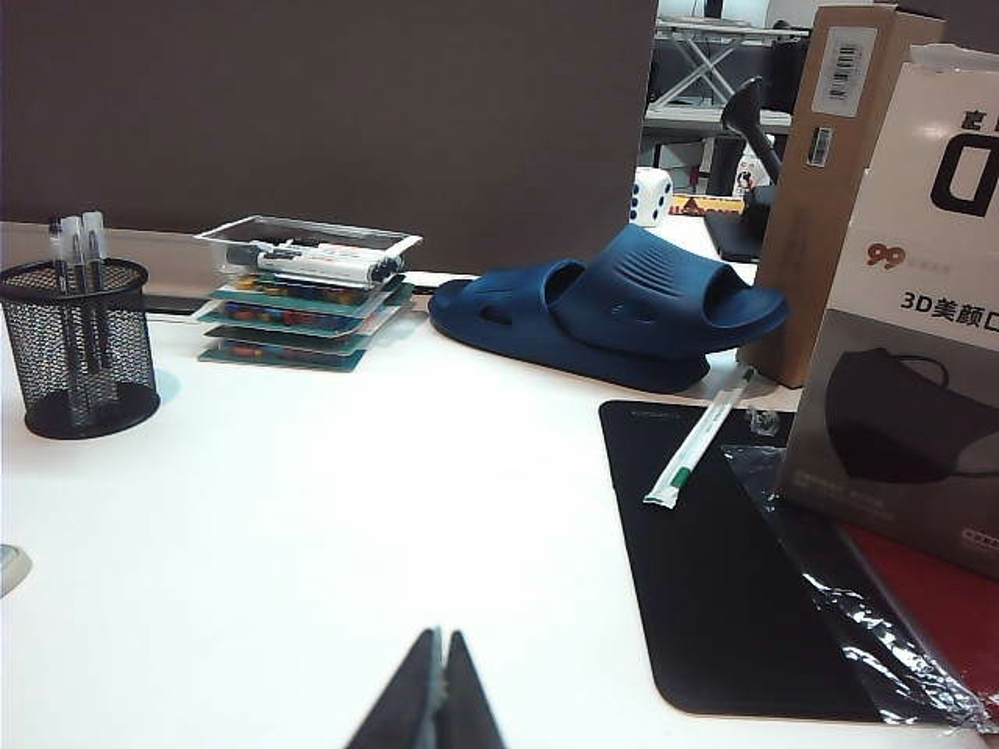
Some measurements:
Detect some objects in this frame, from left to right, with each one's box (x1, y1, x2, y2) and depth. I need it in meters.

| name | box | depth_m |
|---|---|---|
| black mesh pen holder | [0, 259, 159, 438] | 0.457 |
| clear pen | [48, 218, 89, 426] | 0.489 |
| clear pen | [83, 211, 112, 368] | 0.496 |
| clear plastic tray | [195, 215, 421, 289] | 0.615 |
| blue slipper | [429, 225, 787, 393] | 0.564 |
| black mouse pad | [599, 401, 880, 722] | 0.344 |
| white dice | [629, 167, 673, 226] | 1.150 |
| clear plastic wrapper | [723, 445, 999, 733] | 0.322 |
| brown cardboard box | [738, 5, 944, 387] | 0.518 |
| clear plastic wrapper | [745, 406, 780, 437] | 0.530 |
| face mask box | [779, 44, 999, 579] | 0.382 |

